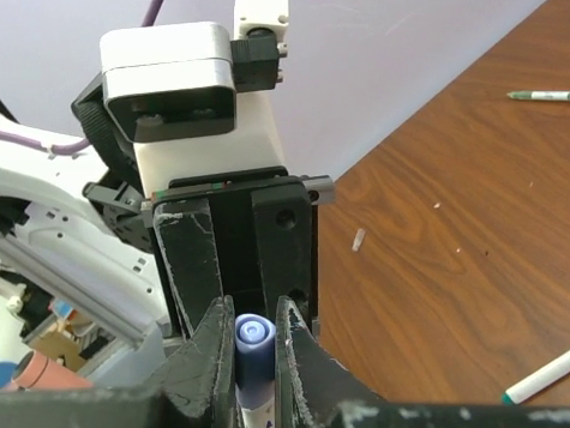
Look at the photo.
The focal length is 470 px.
Input: At what distance from the camera does pixel (65, 28) appear in cm? Answer in a sentence.
Output: The distance from the camera to pixel (65, 28) is 65.0 centimetres.
Input: Estimate the distance between the camera and pixel (563, 272). Give it in cm. Answer in a sentence.
Output: The distance from the camera to pixel (563, 272) is 42.8 centimetres.
Input: I wonder if the pen cap near (255, 342) is further away from the camera than pixel (497, 372).
Output: nope
